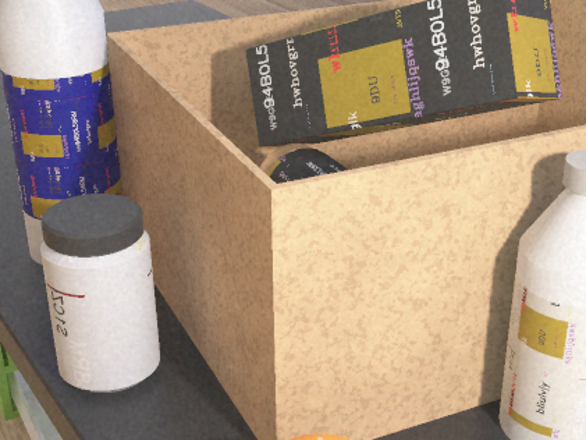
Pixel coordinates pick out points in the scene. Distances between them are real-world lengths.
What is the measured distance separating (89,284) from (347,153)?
0.328m

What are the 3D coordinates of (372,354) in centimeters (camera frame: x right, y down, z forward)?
(4.3, 7.4, 52.1)

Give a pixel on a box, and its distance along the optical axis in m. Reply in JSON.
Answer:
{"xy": [408, 67], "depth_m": 0.593}

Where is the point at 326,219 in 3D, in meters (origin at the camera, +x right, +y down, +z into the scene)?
(0.016, 0.000, 0.471)

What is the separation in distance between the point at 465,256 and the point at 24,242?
40.0 cm

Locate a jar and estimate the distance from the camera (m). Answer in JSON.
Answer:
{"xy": [100, 291], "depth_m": 0.553}

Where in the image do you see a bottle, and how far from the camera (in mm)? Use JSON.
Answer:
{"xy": [52, 52], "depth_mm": 659}

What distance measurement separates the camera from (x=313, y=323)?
0.494 metres

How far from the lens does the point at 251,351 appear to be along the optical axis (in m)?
0.528

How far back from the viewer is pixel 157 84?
1.954 feet

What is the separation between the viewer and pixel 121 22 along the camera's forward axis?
137.9 centimetres

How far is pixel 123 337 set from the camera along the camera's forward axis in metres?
0.571

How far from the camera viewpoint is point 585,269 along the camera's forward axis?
47.8 cm

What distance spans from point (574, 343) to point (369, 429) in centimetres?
12.7

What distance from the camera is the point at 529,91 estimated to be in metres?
0.566

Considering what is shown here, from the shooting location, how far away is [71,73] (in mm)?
670
